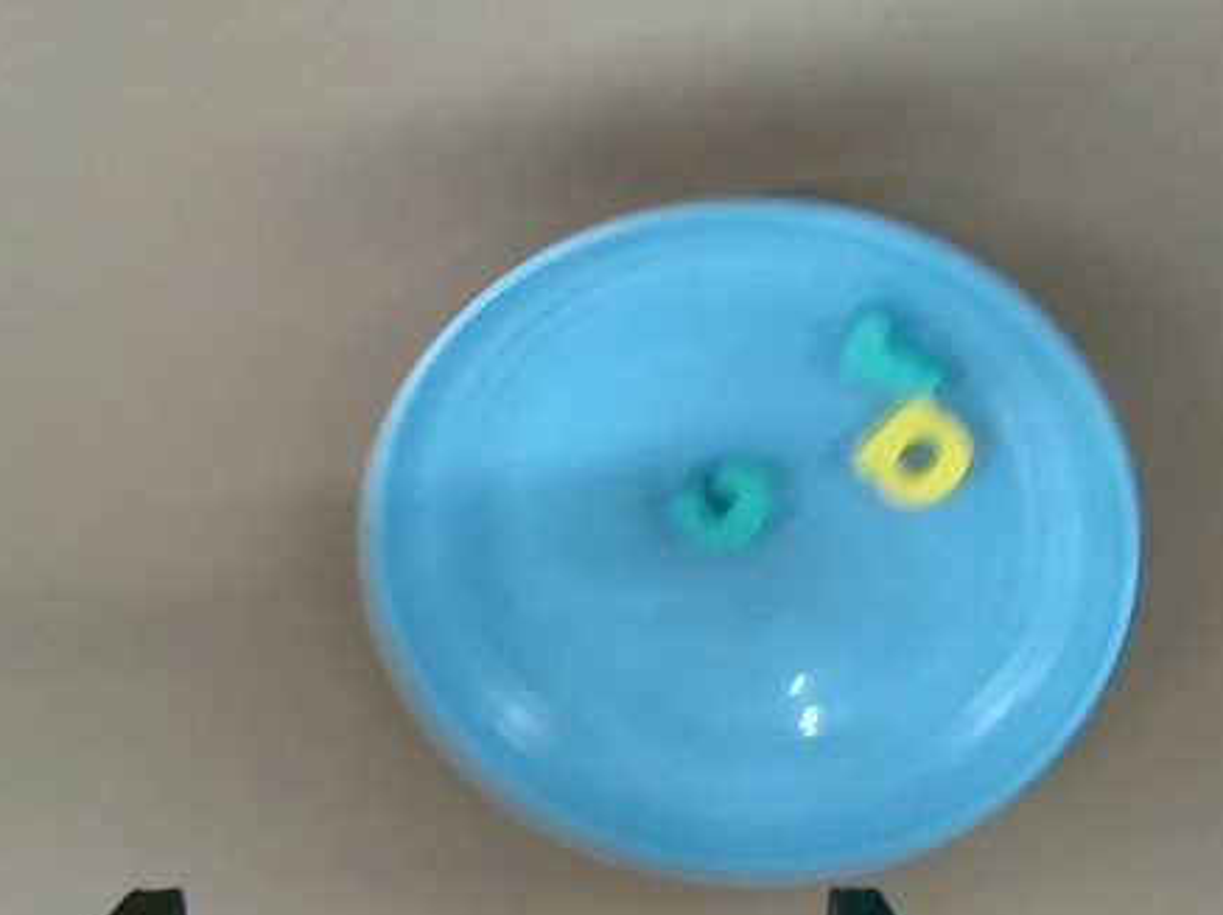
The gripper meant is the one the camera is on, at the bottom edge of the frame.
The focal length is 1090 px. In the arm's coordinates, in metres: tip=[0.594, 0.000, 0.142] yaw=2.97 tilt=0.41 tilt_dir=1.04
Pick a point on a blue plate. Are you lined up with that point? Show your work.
Blue plate: pixel (572, 658)
Going straight down, the gripper lands at: (620, 487)
Error right in the image: about -0.014 m
Error up in the image: about -0.054 m
Image right, in the arm's axes = (cos(yaw), sin(yaw)) = (cos(2.97), sin(2.97)) = (-0.985, 0.171)
Image up, in the arm's axes = (-sin(yaw), cos(yaw)) = (-0.171, -0.985)
Move = error right * image right + error up * image up = -0.014 * (-0.985, 0.171) + (-0.054) * (-0.171, -0.985) = (0.023, 0.051) m
Goal = tip + move = (0.594, 0.000) + (0.023, 0.051) = (0.617, 0.051) m
Length of the move = sqrt(0.023^2 + 0.051^2) = 0.056 m
Lined up (within 0.02 m)? 0.056 >= 0.02, so no
